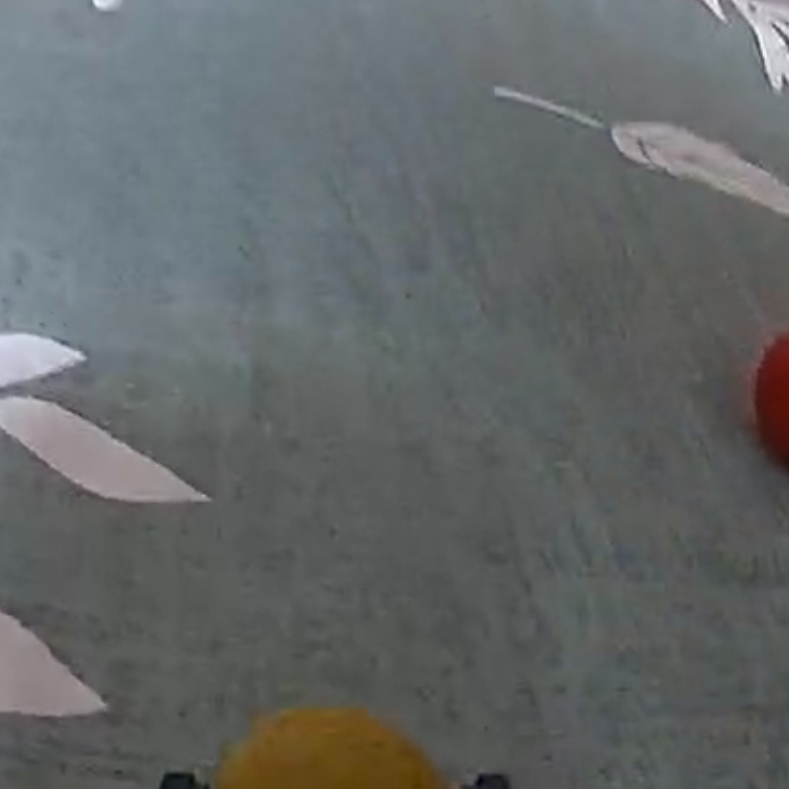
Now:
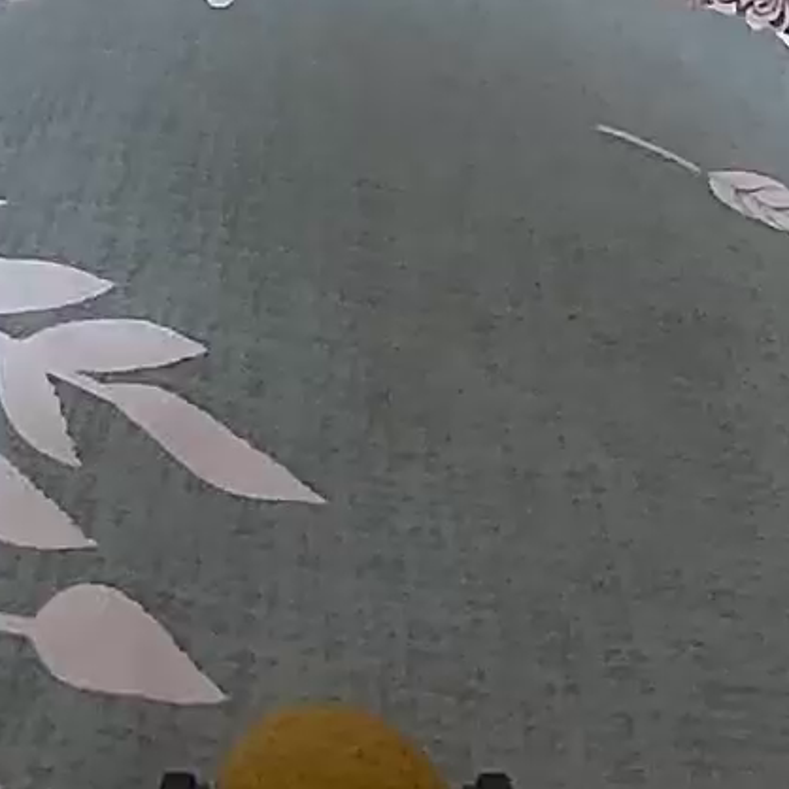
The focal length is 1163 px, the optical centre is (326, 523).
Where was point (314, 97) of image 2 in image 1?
[200, 89]
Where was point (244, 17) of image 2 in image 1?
[130, 17]
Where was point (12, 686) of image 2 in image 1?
out of view
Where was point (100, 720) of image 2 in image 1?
out of view
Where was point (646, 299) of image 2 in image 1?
[545, 261]
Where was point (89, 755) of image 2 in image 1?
out of view
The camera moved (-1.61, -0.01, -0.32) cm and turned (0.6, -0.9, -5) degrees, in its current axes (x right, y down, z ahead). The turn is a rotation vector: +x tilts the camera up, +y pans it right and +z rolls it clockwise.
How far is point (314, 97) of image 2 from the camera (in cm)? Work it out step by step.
In image 1: (200, 89)
Lens distortion: too large to triangulate
Depth ≈ 31.3 cm
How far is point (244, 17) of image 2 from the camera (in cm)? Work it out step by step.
In image 1: (130, 17)
Lens distortion: too large to triangulate
Depth ≈ 34.7 cm
